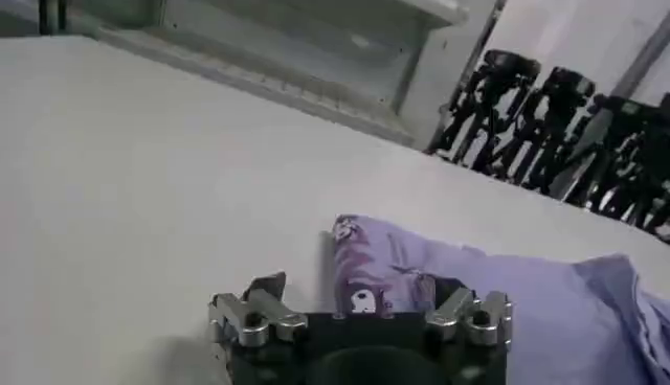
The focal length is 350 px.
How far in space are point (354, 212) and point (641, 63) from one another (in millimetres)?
1985

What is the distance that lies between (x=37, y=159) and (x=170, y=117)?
0.165 meters

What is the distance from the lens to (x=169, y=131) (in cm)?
36.6

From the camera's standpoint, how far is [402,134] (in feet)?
3.374

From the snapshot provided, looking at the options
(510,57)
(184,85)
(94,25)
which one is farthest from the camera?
(510,57)

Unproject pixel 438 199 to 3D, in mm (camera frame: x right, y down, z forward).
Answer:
(140, 3, 474)

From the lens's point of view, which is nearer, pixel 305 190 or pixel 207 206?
pixel 207 206

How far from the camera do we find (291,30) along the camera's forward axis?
123.2cm

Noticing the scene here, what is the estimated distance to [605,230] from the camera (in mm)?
652

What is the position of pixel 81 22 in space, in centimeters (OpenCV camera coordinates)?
(-61.7, -42.3, 82.9)

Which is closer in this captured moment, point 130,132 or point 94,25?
point 130,132

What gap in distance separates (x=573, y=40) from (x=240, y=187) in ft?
5.899

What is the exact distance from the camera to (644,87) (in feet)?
5.412

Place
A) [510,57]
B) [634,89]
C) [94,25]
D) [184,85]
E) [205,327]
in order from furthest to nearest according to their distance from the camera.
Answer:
[634,89]
[510,57]
[94,25]
[184,85]
[205,327]

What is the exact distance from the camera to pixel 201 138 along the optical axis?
378mm

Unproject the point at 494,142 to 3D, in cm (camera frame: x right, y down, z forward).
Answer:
(50.1, -17.1, 108.7)

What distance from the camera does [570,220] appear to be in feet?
2.039

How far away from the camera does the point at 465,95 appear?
126.3 centimetres

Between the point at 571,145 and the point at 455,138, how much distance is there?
0.532 meters

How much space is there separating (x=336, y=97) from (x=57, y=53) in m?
0.829

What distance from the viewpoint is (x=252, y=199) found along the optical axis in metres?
0.308

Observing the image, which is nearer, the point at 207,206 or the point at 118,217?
the point at 118,217

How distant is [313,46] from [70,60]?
933 mm
